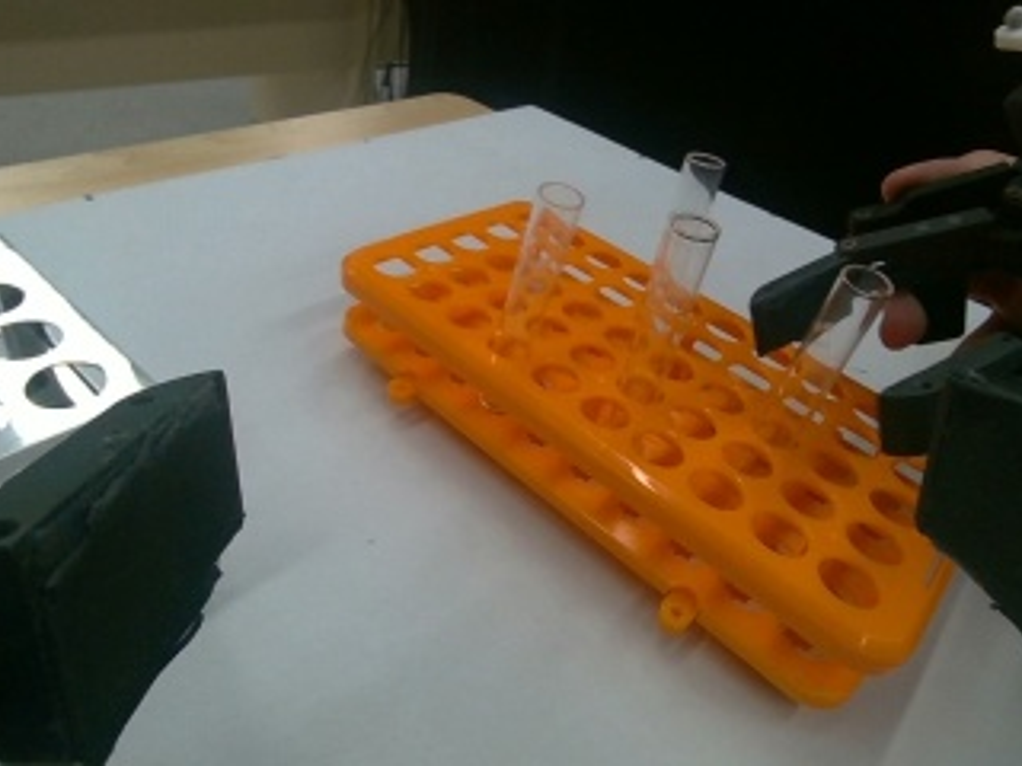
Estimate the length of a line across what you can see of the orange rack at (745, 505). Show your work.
Physical size ≈ 23.7 cm
Opposite edges: (344, 269), (936, 605)
Size in the image = √((936 − 344)² + (605 − 269)²) = 681 px
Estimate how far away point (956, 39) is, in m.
0.886
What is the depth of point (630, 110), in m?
1.277
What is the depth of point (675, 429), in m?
0.240
